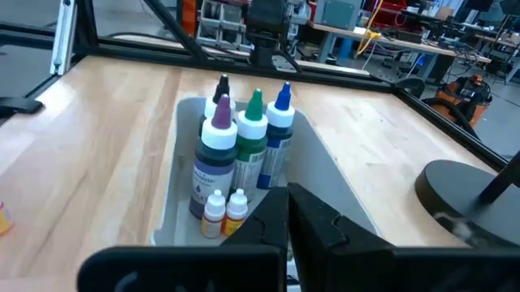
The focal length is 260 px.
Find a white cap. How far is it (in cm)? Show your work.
Location: (215, 203)
Opposite edges: (214, 191), (214, 220)
Size in pixels = 220 - 191 = 29 px
Real size ≈ 2.5 cm
Distance from the camera = focal length × real size / size in pixels = 260 × 2.5 / 29 = 22.4 cm
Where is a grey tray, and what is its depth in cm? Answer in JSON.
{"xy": [311, 169], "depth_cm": 26.9}
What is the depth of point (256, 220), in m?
0.072
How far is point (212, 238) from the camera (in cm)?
23.1
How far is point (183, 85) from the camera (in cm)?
48.7
